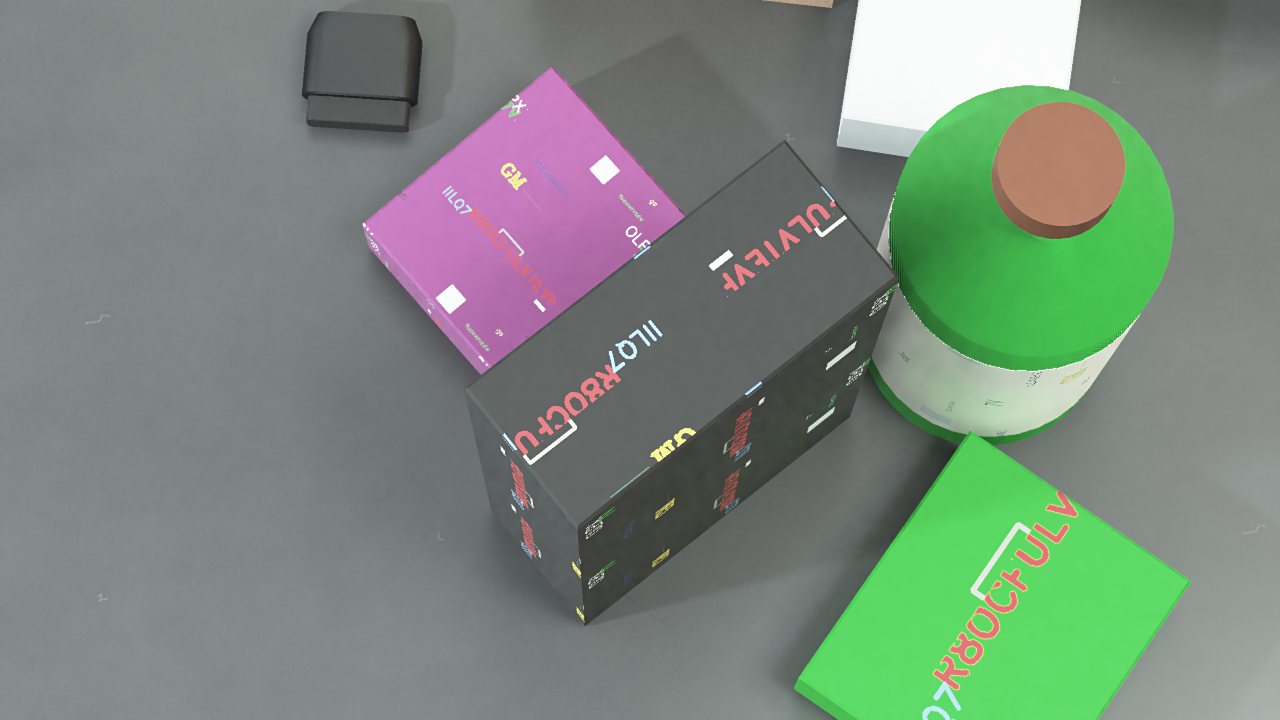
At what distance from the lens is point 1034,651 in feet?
3.094

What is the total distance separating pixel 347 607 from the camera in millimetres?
973

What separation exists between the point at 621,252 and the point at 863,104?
0.260 ft

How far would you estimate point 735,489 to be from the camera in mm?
942

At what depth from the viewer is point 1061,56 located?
97.3 cm

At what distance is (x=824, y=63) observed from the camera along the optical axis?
1005 millimetres

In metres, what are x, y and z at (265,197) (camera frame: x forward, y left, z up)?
(0.996, 0.107, 0.046)

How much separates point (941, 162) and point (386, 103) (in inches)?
7.92

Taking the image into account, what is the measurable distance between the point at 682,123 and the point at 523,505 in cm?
16.7

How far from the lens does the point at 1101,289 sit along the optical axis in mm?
848

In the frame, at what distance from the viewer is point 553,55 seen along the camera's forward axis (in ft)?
3.297

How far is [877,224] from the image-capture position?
996 millimetres

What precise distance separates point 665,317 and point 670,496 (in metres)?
0.069

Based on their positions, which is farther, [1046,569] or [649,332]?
[1046,569]

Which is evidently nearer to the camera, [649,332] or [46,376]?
[649,332]

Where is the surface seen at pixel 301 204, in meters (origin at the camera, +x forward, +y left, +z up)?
(0.996, 0.097, 0.044)

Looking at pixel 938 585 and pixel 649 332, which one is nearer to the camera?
pixel 649 332
